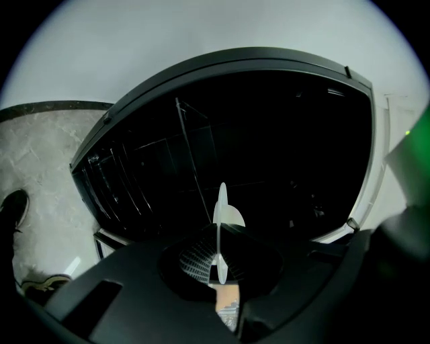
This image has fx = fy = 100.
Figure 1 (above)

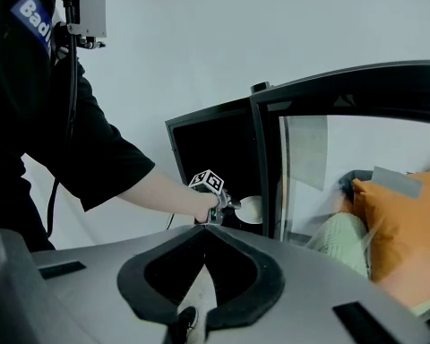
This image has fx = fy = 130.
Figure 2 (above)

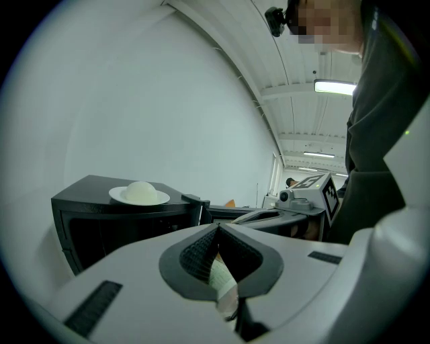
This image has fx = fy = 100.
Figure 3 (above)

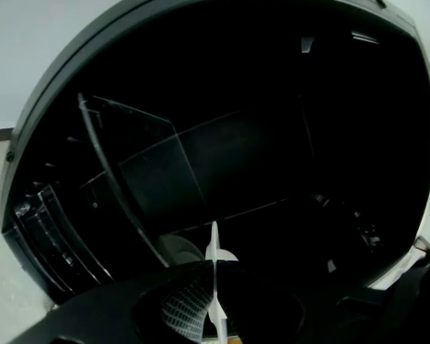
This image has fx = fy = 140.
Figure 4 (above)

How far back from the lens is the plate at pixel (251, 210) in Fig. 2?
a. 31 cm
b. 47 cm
b. 47 cm
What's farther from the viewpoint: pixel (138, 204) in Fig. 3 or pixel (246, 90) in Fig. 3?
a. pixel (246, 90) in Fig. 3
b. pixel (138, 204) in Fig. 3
a. pixel (246, 90) in Fig. 3
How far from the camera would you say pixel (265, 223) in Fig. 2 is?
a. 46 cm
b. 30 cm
b. 30 cm
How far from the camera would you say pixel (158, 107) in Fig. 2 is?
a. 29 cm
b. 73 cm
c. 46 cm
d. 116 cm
b. 73 cm
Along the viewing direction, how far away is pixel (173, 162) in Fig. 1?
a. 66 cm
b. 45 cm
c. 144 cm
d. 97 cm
b. 45 cm
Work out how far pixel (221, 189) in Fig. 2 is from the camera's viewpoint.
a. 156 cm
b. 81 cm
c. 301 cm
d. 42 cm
d. 42 cm
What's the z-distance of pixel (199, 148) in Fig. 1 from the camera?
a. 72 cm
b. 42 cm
b. 42 cm
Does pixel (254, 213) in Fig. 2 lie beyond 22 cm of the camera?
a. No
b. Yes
b. Yes
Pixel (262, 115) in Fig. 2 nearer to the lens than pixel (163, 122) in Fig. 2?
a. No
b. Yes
b. Yes
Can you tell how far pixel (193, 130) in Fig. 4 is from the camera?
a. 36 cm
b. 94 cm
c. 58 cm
a. 36 cm
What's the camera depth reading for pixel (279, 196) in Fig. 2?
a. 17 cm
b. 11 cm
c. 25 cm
c. 25 cm
